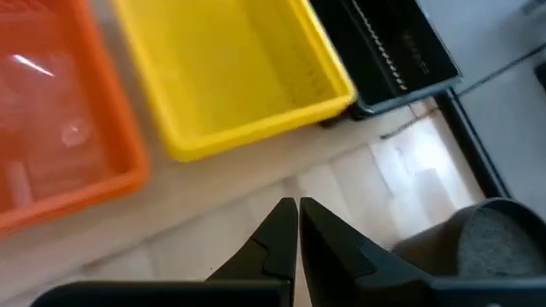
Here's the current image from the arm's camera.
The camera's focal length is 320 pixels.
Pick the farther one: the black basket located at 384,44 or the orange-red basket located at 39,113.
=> The black basket
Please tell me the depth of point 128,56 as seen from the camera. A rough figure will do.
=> 23 cm
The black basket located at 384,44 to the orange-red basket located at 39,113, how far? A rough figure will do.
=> 27 cm
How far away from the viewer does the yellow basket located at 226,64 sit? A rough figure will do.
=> 25 cm
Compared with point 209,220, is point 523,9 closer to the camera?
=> No
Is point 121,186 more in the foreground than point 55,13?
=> Yes
